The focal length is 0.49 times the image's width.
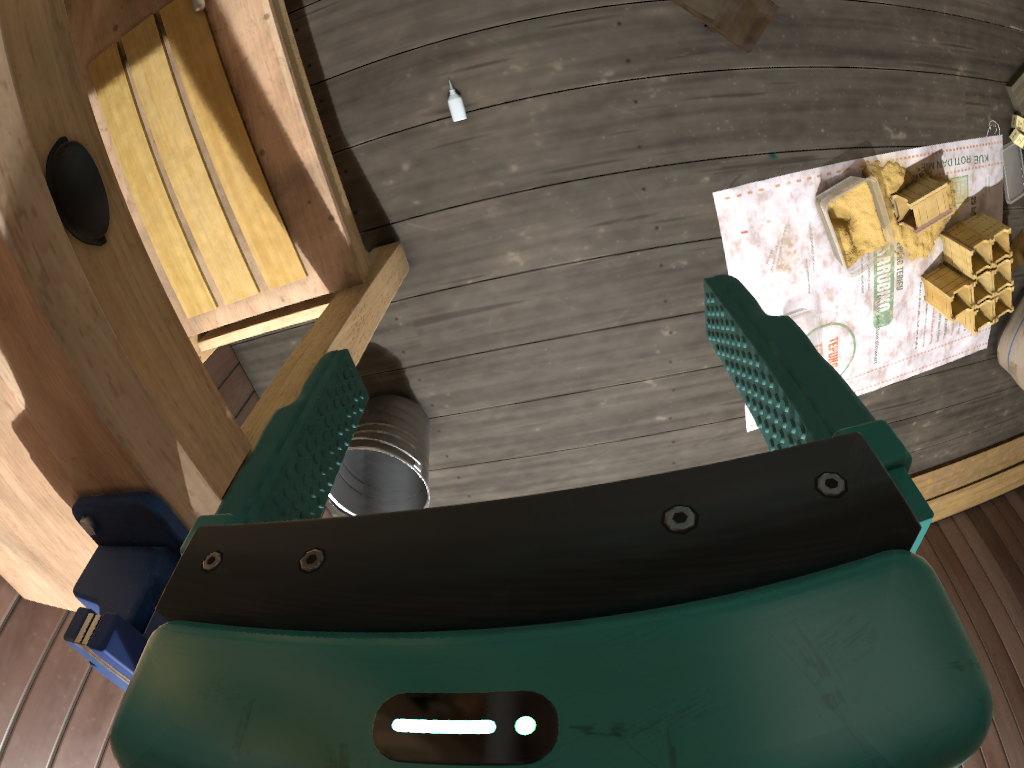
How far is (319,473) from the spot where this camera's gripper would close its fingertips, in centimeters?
7.1

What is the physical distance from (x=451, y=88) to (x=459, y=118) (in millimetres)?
66

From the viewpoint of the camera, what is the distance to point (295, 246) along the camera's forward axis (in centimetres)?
83.8

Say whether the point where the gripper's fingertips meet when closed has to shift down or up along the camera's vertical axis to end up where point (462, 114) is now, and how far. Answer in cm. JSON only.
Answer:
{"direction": "up", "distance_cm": 52.8}

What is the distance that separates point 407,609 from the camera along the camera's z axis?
0.06 meters

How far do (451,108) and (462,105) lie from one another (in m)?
0.02

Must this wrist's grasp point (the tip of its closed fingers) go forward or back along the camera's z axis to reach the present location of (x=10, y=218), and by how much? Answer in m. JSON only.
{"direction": "forward", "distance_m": 0.031}

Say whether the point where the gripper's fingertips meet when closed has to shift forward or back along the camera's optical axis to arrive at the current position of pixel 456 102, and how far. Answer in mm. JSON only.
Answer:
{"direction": "forward", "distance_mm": 742}

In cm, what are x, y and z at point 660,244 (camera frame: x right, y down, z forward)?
(33.4, -31.4, 107.1)

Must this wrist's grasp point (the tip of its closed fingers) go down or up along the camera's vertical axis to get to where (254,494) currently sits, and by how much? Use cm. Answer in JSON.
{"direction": "down", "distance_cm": 3.8}

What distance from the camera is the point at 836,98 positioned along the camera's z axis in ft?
2.75

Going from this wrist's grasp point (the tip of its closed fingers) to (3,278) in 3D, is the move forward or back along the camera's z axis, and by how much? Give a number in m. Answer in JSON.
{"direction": "forward", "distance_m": 0.044}

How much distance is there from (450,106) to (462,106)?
24mm

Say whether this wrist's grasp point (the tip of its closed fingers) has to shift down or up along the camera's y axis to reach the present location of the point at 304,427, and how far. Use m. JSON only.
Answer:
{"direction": "down", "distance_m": 0.025}

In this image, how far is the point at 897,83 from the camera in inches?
30.98

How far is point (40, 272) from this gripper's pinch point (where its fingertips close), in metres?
0.31

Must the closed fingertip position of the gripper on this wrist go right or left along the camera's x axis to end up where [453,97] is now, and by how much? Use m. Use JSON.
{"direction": "left", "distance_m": 0.121}

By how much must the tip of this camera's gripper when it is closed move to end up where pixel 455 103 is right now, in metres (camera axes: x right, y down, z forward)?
(-0.117, -0.547, 0.744)

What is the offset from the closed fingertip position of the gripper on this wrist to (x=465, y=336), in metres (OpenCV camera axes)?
(-0.117, -0.102, 1.067)

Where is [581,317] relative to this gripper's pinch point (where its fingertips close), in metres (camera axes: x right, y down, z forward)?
(0.161, -0.144, 1.029)
